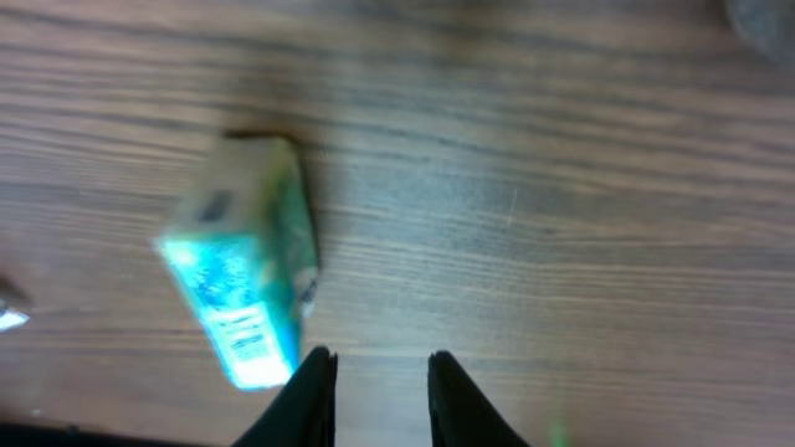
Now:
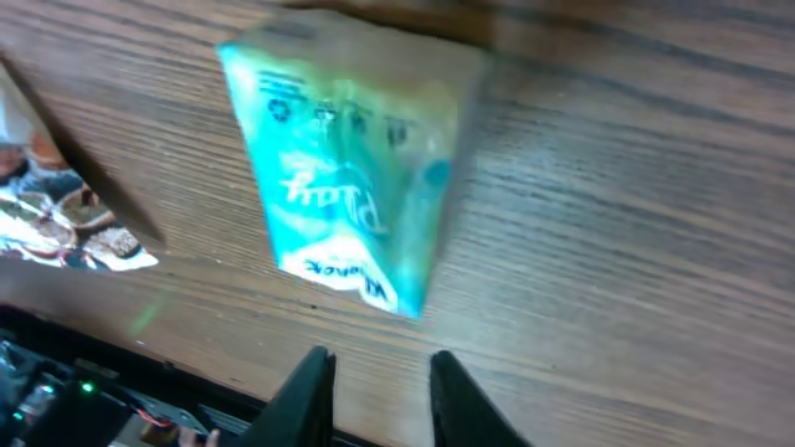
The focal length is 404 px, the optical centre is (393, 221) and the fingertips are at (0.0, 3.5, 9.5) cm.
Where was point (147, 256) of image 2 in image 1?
[14, 315]
